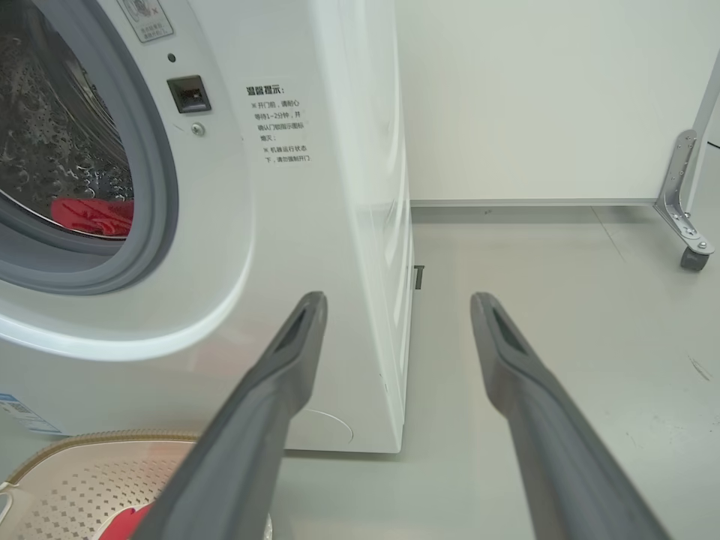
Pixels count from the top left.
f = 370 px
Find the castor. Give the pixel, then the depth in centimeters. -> (688, 257), 64.3 cm
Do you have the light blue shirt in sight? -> No.
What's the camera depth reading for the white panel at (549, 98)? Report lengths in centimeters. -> Approx. 65.4 cm.
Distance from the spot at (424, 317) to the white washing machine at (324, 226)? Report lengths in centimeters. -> Approx. 44.5 cm.
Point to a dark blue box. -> No dark blue box visible.
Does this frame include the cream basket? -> Yes.
